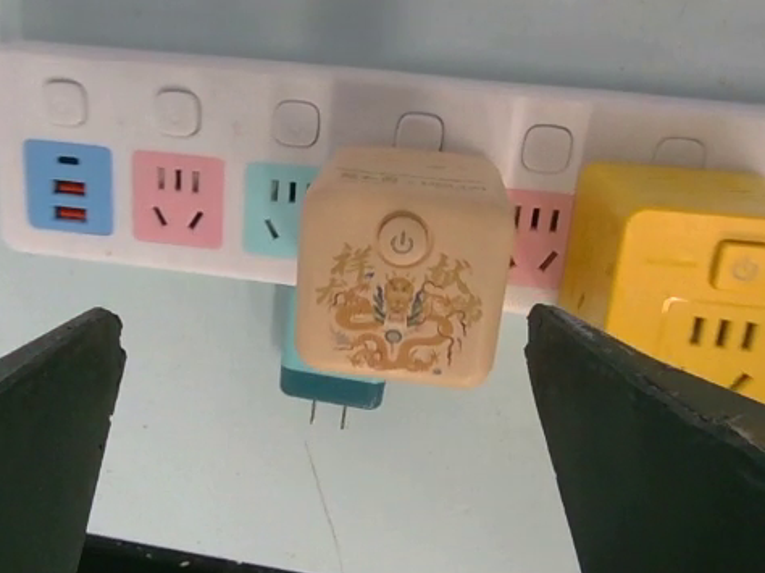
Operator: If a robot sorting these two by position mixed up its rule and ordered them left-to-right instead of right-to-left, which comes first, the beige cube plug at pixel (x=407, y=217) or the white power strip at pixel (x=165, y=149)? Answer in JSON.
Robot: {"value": "the white power strip"}
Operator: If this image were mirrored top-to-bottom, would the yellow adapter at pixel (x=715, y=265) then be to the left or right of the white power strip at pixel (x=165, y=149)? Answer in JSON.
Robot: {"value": "right"}
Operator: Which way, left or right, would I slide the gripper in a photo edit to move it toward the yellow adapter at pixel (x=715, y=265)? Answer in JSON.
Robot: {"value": "right"}
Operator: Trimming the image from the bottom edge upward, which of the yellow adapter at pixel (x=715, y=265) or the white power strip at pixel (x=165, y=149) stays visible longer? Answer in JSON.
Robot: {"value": "the white power strip"}
